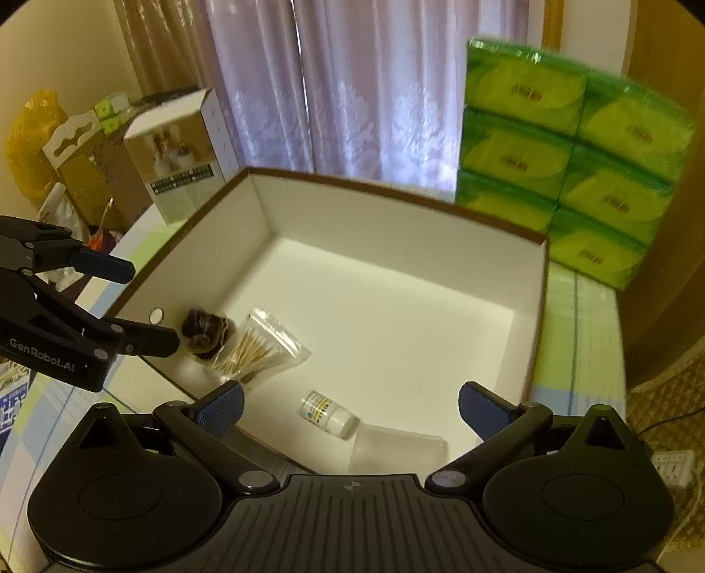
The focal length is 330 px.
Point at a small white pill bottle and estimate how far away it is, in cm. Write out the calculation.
Location: (326, 414)
Opposite edges: (301, 399), (350, 429)
Apparent size = √((350 - 301)² + (429 - 399)²) = 57 px
True size ≈ 5.1 cm
Depth = focal length × true size / apparent size = 330 × 5.1 / 57 = 29.5 cm
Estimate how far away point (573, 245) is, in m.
0.335
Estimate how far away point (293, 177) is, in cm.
34.0
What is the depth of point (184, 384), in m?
0.325
